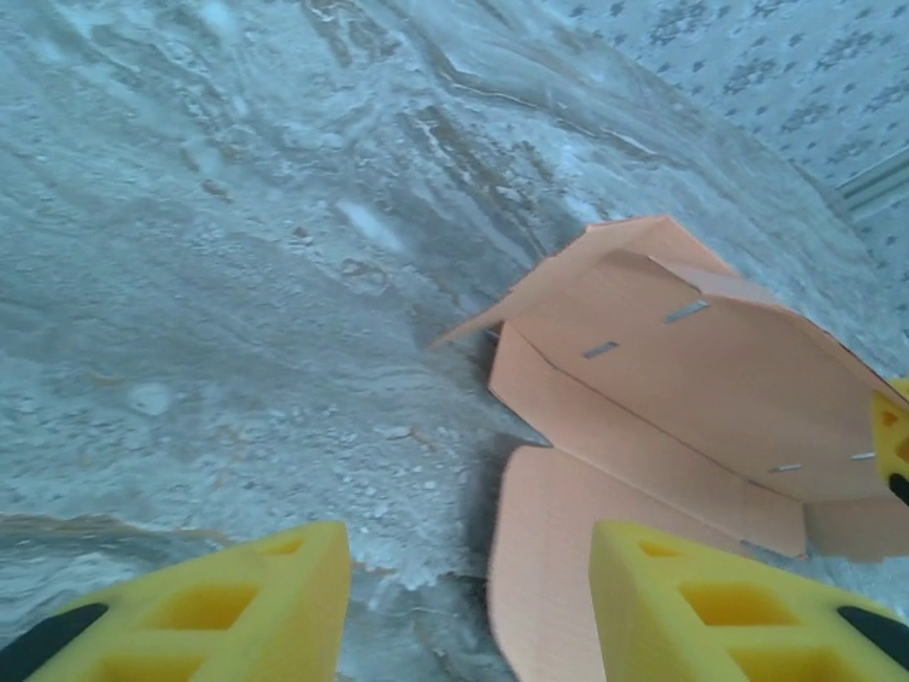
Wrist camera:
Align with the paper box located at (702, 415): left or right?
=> Right
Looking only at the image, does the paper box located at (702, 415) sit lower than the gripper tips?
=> No
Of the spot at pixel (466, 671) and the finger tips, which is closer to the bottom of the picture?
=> The spot at pixel (466, 671)
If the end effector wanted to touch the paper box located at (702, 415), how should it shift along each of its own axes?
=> Right: 114 mm, down: 77 mm, forward: 162 mm
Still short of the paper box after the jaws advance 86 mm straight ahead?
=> Yes
